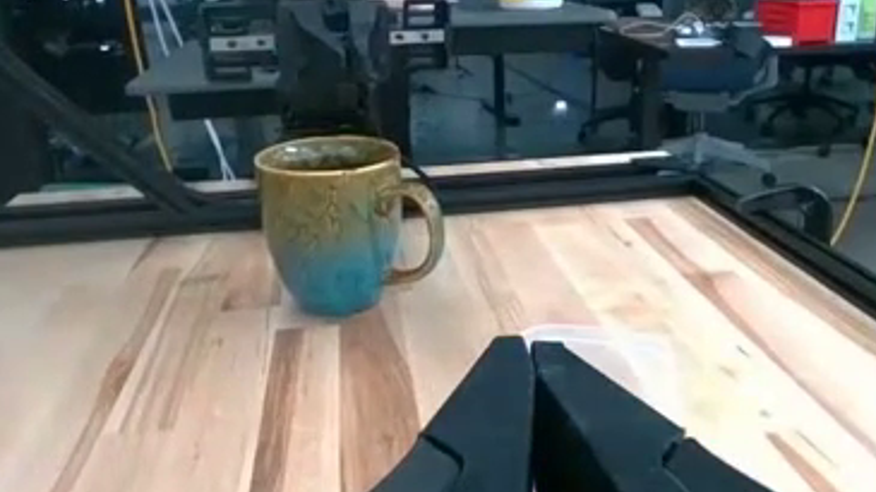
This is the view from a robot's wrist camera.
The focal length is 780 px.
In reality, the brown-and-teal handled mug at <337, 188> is 12.0 cm wide.
